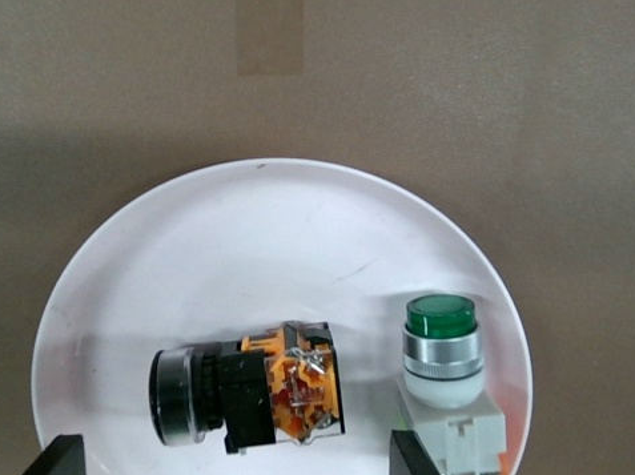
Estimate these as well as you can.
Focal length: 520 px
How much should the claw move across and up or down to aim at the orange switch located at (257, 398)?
Right: 0.5 cm, up: 1.0 cm
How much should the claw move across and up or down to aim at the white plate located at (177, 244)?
Left: 2.6 cm, up: 6.1 cm
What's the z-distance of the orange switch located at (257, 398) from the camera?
17.8 cm
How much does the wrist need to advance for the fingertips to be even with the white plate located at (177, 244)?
3.6 cm
